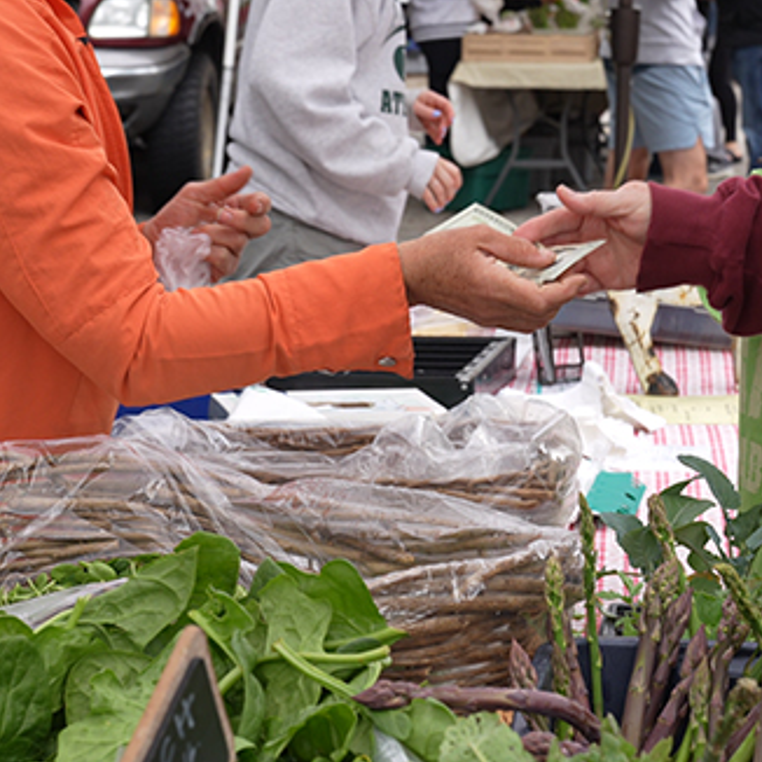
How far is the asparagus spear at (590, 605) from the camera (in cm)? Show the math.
Edges: (586, 499), (600, 717)
True span: about 17.7 cm
Span in the image = sqrt((600 - 586)^2 + (717 - 499)^2) = 218 px
Focal length: about 1180 px
Depth = focal length * true span / span in the image = 1180 * 17.7 / 218 = 95.8 cm
